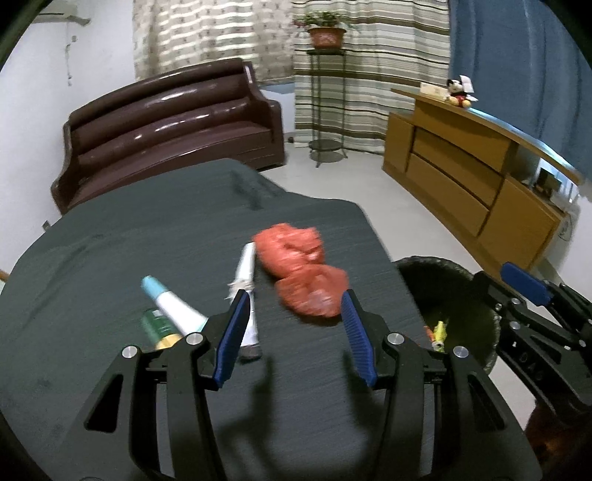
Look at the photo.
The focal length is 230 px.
the wooden cabinet @ (462, 174) observed depth: 89 cm
the pale blue cap @ (153, 287) to the metal plant stand @ (327, 145) dist: 181 cm
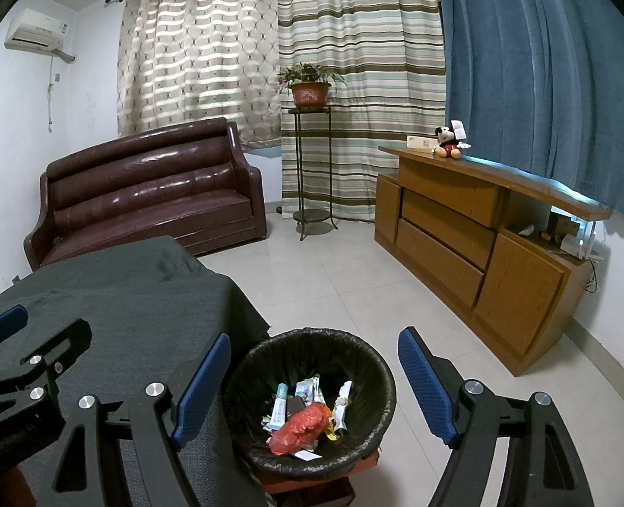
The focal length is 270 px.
the wooden cabinet @ (482, 243) observed depth: 86 cm
the spot at (526, 315) to the wooden cabinet @ (482, 243) dist: 32 cm
